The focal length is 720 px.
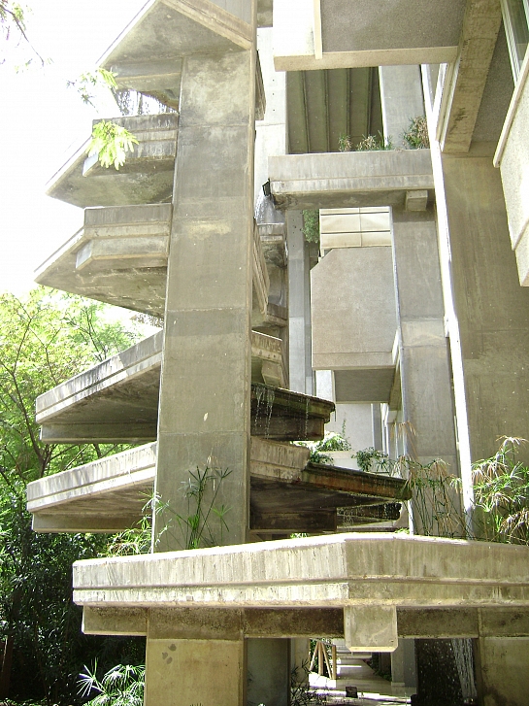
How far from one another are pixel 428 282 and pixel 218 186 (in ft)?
18.8

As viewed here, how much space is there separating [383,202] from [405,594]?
9.63m

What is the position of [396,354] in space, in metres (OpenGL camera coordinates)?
(2.45, -0.04, -13.37)

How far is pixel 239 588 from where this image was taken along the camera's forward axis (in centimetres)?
430

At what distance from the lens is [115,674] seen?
6.52 m

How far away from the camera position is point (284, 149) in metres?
13.4

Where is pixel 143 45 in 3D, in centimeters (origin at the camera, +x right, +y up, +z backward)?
(-143, 362, -848)

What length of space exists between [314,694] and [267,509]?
8.49 ft

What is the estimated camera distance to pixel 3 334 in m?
14.3

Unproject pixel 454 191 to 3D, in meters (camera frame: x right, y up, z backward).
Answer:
(2.26, 1.91, -8.55)

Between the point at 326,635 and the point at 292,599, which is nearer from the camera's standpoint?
the point at 292,599

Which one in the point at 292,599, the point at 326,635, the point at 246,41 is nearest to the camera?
the point at 292,599

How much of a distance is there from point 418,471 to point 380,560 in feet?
15.8

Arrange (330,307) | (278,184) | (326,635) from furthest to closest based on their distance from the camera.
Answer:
(330,307), (278,184), (326,635)

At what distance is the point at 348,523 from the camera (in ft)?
42.3

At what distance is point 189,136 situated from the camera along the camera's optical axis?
8117 mm

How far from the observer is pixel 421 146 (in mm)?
12469

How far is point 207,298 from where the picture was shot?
24.4 ft

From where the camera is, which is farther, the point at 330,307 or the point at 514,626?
the point at 330,307

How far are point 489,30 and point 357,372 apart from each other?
861 centimetres

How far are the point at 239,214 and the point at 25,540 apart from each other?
840 cm

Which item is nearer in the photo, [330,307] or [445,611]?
[445,611]

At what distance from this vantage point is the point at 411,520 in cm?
1166
